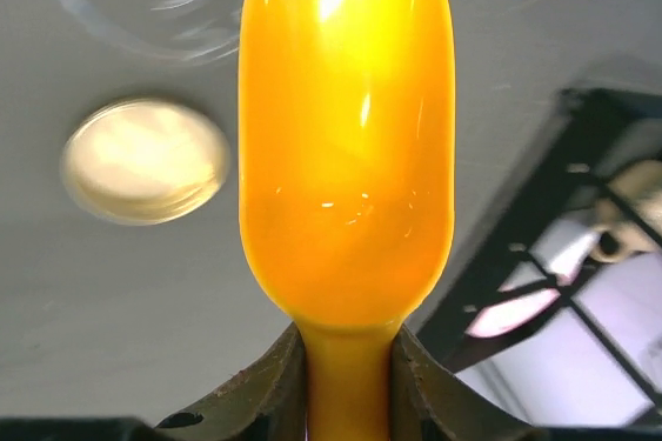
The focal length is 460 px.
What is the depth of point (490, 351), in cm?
69.4
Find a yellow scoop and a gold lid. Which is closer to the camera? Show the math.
Yellow scoop: pixel (345, 142), depth ≈ 10.5 cm
Gold lid: pixel (145, 160), depth ≈ 27.2 cm
Comparison: 10.5 < 27.2
Closer to the camera: yellow scoop
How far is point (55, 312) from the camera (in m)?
0.33
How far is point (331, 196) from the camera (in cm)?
10.7
